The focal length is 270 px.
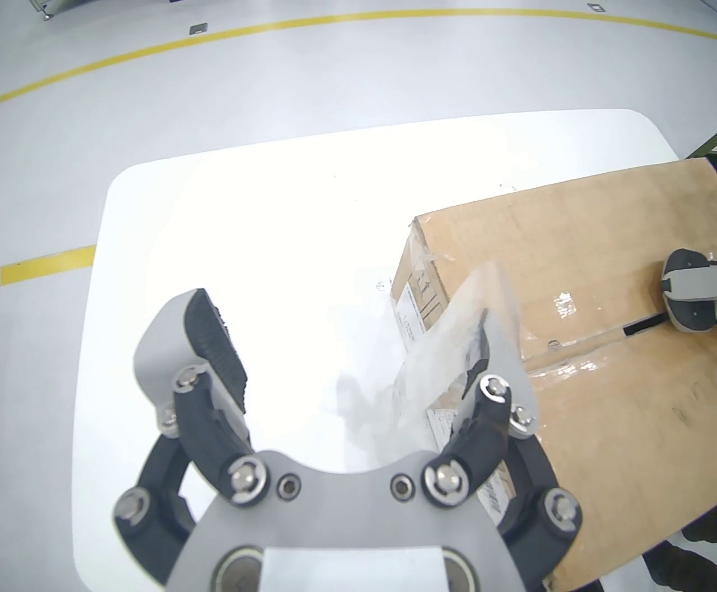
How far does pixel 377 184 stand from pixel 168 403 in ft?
1.310

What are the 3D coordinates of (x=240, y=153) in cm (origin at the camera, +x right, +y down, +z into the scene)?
(-17.8, -23.9, 43.2)

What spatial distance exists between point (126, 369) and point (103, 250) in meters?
0.188

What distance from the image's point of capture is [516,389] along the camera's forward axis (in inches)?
3.43

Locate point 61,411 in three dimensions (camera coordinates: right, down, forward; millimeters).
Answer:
(-957, 377, 817)

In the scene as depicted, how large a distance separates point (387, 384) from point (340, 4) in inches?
92.99

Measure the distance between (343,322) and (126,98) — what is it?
1887 millimetres

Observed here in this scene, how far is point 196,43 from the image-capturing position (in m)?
1.459

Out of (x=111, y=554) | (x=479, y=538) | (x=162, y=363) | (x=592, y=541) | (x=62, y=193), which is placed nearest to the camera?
(x=479, y=538)

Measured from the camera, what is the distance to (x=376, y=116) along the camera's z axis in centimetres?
127.0

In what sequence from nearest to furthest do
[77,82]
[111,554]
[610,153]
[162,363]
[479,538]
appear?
[479,538] → [162,363] → [111,554] → [610,153] → [77,82]

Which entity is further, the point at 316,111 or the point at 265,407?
the point at 316,111

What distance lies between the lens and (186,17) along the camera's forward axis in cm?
155.3

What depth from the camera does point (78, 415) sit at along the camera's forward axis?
30.8 centimetres

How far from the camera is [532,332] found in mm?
160

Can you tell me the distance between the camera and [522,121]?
1.457 feet

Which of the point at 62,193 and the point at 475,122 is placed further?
the point at 62,193

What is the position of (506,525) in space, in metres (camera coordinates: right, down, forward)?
(0.042, 0.061, 0.067)

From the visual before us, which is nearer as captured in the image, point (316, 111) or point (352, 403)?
point (352, 403)

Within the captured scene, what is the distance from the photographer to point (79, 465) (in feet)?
0.953

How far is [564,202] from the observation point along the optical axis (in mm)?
197

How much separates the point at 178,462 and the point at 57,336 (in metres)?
1.313

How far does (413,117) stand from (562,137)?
1.033 meters
